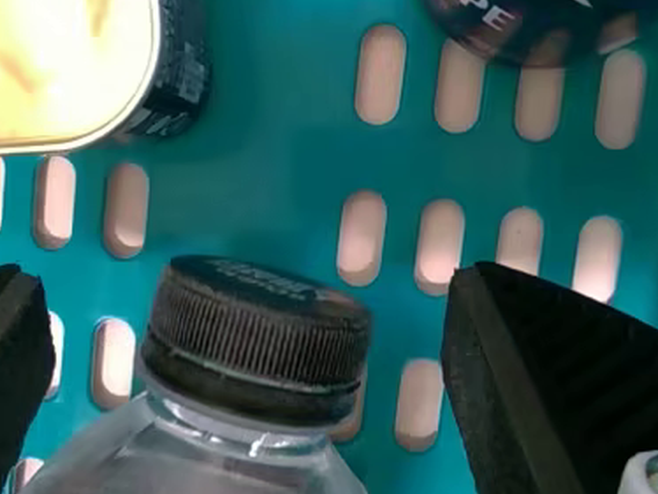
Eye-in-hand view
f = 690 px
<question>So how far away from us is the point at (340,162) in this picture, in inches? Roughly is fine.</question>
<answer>The distance between the lens and the point at (340,162) is 6 in.</answer>
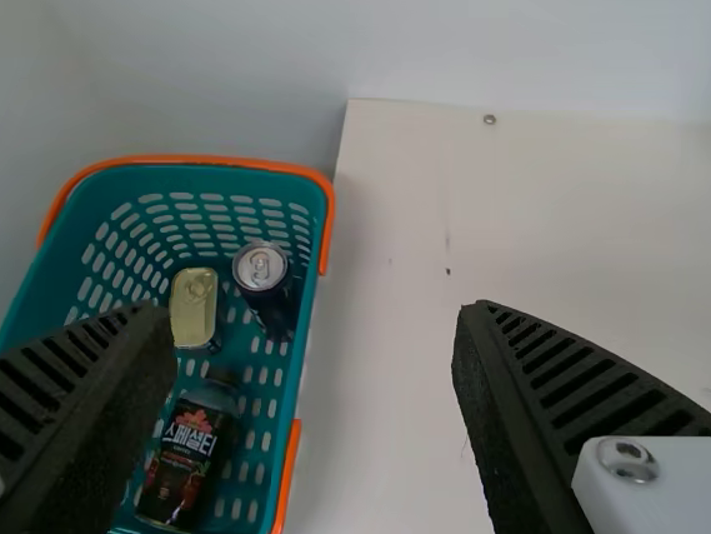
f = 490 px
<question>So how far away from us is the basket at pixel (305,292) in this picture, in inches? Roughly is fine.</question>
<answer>The distance between the lens and the basket at pixel (305,292) is 16 in.</answer>
